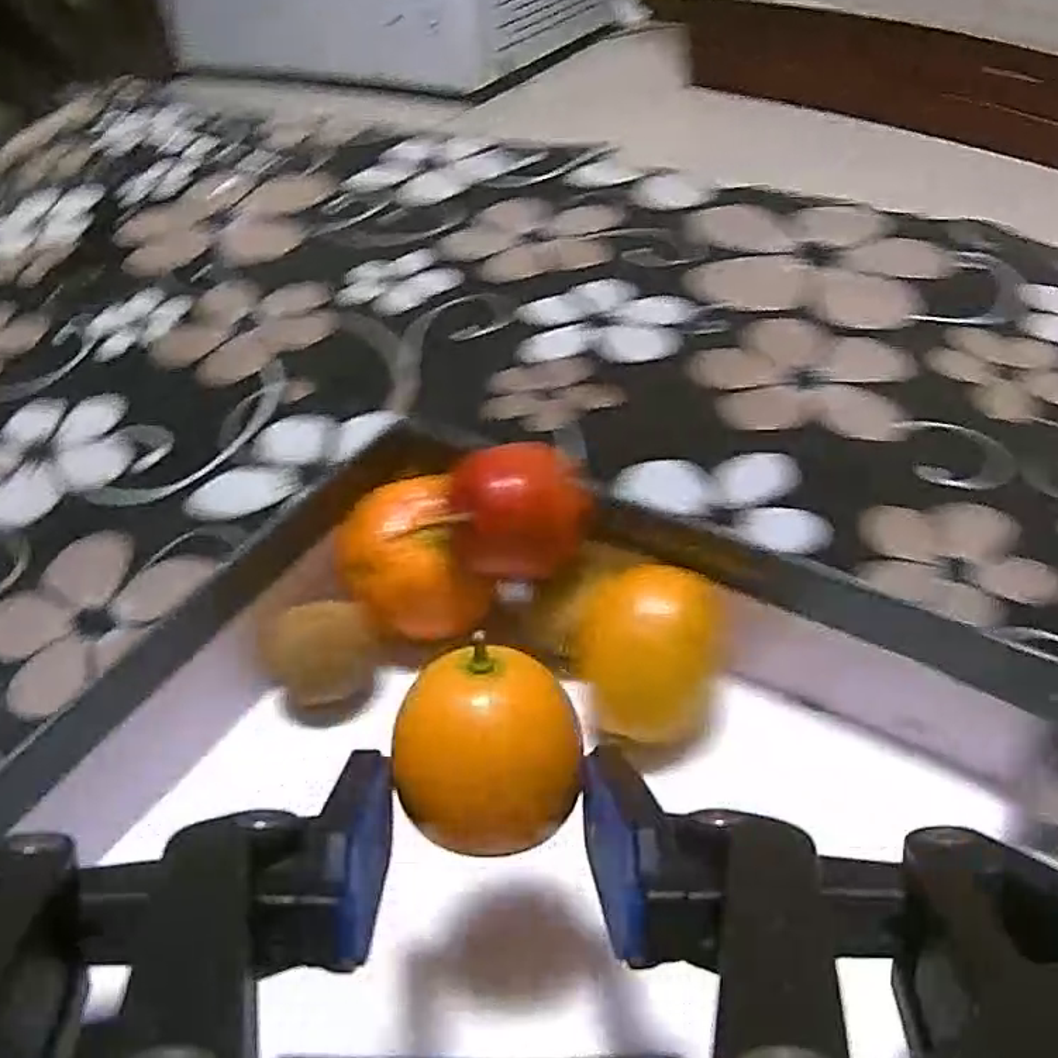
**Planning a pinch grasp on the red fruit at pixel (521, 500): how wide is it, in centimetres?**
The red fruit at pixel (521, 500) is approximately 3.0 cm in width.

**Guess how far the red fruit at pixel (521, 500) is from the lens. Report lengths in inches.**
The red fruit at pixel (521, 500) sits 8.8 in from the camera.

